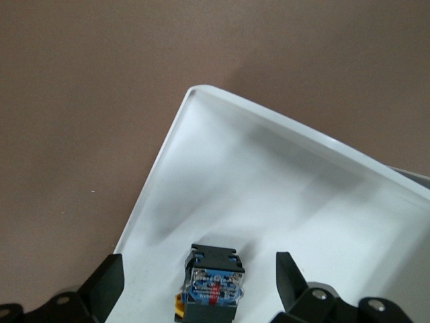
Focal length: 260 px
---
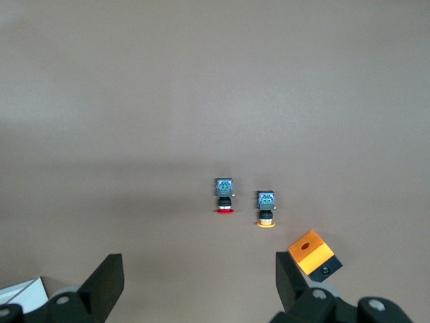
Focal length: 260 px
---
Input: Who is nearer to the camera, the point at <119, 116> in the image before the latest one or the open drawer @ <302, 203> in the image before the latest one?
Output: The open drawer @ <302, 203> in the image before the latest one.
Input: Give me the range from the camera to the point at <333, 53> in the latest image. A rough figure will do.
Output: 56 cm.
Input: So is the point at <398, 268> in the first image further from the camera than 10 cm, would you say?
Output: Yes.
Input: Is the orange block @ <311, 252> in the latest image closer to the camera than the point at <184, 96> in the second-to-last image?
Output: No.
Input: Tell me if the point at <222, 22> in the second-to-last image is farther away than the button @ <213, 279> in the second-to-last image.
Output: Yes.
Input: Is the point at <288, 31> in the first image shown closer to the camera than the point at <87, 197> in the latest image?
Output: Yes.
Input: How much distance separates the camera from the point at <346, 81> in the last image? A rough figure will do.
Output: 56 cm.
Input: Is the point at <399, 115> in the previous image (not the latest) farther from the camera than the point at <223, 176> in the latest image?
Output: No.
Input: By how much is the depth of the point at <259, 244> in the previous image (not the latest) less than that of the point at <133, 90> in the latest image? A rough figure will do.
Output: 37 cm.
